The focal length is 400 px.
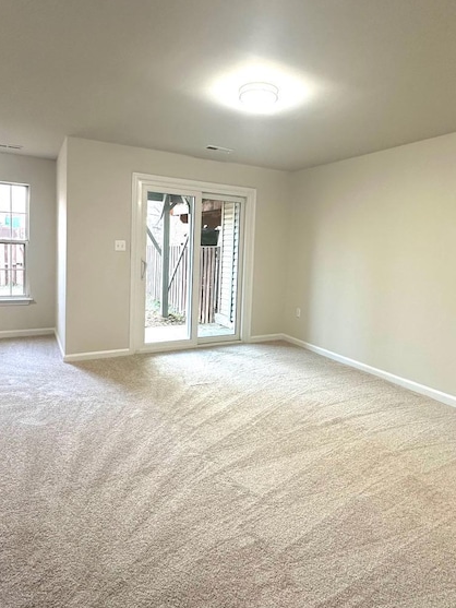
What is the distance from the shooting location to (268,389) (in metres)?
3.84

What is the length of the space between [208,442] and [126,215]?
2767 millimetres

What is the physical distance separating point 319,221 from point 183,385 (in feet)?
8.75

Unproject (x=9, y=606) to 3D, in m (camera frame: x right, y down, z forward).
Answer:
(-0.78, 1.08, 1.54)

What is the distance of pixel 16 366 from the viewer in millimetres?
4236

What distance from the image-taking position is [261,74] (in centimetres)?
240

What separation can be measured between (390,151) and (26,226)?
181 inches

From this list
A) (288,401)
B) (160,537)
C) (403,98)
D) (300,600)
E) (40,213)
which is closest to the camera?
(300,600)

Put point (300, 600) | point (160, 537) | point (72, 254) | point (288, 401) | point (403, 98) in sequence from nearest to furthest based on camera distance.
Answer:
point (300, 600) → point (160, 537) → point (403, 98) → point (288, 401) → point (72, 254)

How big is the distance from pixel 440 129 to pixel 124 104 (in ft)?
8.66

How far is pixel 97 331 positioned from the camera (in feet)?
14.9

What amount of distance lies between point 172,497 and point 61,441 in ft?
3.19

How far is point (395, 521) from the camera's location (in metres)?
2.07

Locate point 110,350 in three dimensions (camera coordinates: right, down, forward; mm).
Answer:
(-1327, 515, 4659)

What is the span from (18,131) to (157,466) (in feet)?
11.6

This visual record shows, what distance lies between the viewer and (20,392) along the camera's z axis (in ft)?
11.6

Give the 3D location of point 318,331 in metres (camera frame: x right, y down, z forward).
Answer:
(1.15, 0.33, 5.15)

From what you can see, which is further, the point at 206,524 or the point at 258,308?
the point at 258,308

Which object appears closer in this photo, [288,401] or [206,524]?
[206,524]

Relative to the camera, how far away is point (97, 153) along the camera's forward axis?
167 inches

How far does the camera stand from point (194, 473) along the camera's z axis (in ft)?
7.94

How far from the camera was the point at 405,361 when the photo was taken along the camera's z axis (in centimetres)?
399

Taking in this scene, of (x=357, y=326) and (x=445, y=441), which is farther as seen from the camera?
(x=357, y=326)
